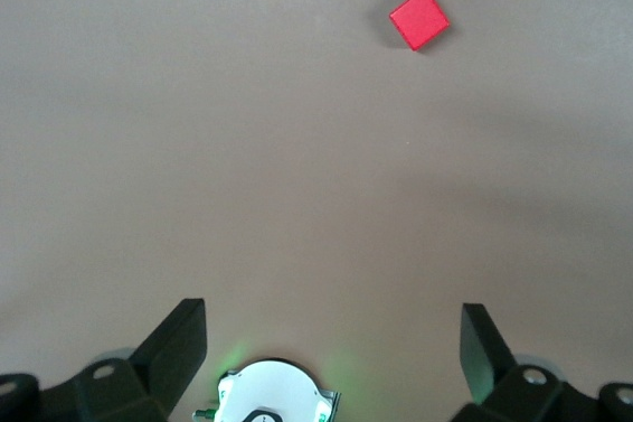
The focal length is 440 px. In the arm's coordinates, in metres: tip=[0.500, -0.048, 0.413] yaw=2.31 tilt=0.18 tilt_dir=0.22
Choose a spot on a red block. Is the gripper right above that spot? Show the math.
Red block: pixel (418, 19)
Spot straight below the gripper: (381, 135)
Error right in the image ≈ 0.045 m
Error up in the image ≈ 0.139 m
Image right, in the arm's axes = (cos(yaw), sin(yaw)) = (cos(2.31), sin(2.31)) = (-0.674, 0.739)
Image up, in the arm's axes = (-sin(yaw), cos(yaw)) = (-0.739, -0.674)
Move = error right × image right + error up × image up = 0.045 × (-0.674, 0.739) + 0.139 × (-0.739, -0.674) = (-0.133, -0.060) m
Target = tip + move = (0.500, -0.048) + (-0.133, -0.060) = (0.367, -0.108) m
Length of the move = √((-0.133)² + (-0.060)²) = 0.146 m
Lined up (within 0.02 m)? 0.146 ≥ 0.02, so no
